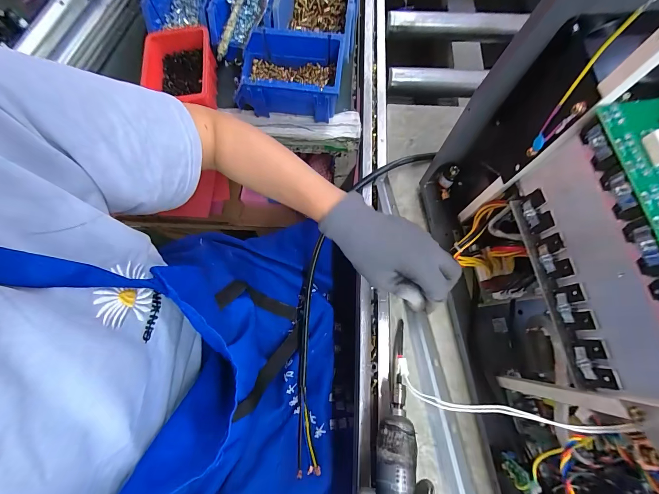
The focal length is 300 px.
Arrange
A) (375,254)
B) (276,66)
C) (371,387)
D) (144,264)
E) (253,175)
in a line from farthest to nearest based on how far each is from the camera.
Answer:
(276,66)
(371,387)
(253,175)
(375,254)
(144,264)

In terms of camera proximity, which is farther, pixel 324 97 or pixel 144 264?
pixel 324 97

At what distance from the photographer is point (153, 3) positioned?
19.32 inches

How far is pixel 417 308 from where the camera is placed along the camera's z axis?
1.003 feet

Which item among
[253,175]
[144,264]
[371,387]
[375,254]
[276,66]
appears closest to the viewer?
[144,264]

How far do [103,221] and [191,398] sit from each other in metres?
0.184

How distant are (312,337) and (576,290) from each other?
0.377m

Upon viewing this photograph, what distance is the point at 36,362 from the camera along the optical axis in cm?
15.8

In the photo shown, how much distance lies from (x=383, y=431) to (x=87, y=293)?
308 mm

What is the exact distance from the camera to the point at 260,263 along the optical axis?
536mm

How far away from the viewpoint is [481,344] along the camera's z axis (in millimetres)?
398

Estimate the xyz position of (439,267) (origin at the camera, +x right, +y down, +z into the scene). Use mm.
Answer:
(105, 19, 281)

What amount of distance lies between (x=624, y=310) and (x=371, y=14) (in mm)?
655

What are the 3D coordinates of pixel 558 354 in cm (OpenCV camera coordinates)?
(24.4, 11.5, 31.5)

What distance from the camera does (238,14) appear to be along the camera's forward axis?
1.664 feet

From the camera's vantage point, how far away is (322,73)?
47.1 centimetres

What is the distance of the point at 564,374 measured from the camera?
0.306 metres

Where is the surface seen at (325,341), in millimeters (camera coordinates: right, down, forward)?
(-7, 165, 515)

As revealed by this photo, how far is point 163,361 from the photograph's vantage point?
264 mm

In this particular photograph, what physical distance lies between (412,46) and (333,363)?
689 millimetres

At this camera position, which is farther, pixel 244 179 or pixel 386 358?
pixel 386 358

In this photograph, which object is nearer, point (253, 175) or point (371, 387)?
point (253, 175)

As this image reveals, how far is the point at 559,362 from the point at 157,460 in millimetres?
384
